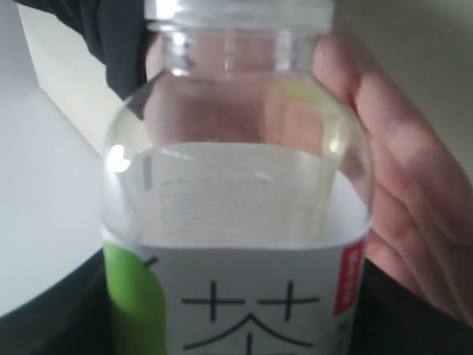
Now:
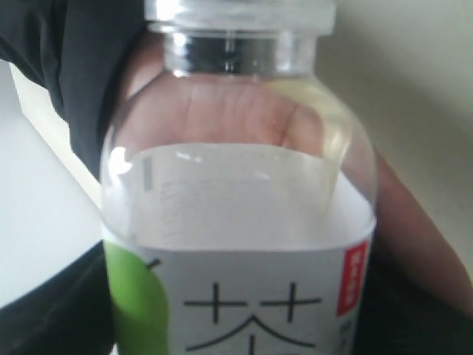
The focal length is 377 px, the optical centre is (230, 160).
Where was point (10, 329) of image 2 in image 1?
on the gripper
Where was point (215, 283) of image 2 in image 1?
moved
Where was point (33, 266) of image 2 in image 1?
[60, 230]
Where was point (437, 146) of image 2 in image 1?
[458, 56]
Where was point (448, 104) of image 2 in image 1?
[469, 12]
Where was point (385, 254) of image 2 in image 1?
moved
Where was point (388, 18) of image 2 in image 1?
out of view
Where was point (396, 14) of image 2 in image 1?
out of view
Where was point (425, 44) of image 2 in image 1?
out of view
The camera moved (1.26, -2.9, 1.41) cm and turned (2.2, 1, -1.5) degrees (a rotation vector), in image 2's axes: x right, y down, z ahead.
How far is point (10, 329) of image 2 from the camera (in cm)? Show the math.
Same point in image 1: it moves with the camera, so can't triangulate
Depth ≈ 6.6 cm
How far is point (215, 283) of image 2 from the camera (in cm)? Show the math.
Same point in image 1: it moved, so can't triangulate
Depth ≈ 7.9 cm
